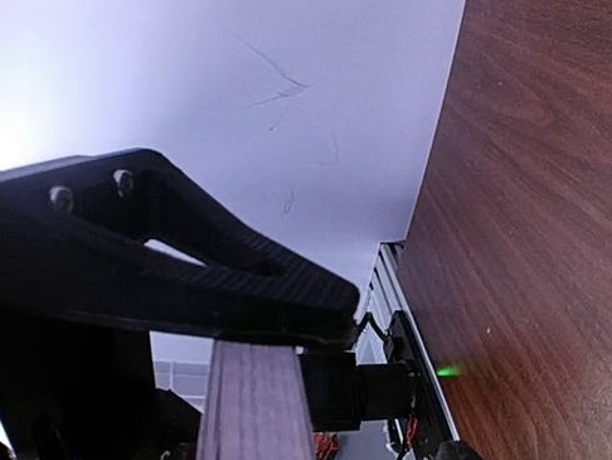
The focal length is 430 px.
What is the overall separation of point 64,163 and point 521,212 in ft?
0.954

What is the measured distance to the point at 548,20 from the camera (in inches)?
9.66

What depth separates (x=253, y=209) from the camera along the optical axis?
0.554 meters

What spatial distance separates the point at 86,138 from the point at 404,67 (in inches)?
15.38

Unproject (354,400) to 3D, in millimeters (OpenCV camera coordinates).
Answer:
(48, 170, 404)

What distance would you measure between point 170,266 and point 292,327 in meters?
0.024

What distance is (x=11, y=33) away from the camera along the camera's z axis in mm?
389

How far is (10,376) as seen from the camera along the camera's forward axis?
0.082 meters

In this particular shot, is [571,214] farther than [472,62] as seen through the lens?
No

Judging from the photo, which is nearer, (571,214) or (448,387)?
(571,214)

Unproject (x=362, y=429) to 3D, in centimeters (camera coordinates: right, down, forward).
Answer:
(8.7, 31.1, 61.5)

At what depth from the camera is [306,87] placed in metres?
0.467

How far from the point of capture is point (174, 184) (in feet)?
0.348

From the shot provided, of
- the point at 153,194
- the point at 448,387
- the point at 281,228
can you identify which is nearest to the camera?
the point at 153,194

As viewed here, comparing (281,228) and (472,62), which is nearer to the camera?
(472,62)

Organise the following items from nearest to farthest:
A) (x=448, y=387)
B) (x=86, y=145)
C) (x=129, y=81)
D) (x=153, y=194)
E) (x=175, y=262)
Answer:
(x=175, y=262) → (x=153, y=194) → (x=448, y=387) → (x=129, y=81) → (x=86, y=145)

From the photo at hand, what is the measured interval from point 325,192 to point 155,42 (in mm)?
279

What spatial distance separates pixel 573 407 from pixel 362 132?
0.380m

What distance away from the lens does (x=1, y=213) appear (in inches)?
2.56

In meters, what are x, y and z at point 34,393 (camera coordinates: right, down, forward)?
(-0.071, 0.042, 0.090)

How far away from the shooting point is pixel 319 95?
473 mm

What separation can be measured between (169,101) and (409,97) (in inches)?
10.96

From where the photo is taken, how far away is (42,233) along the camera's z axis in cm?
6.6
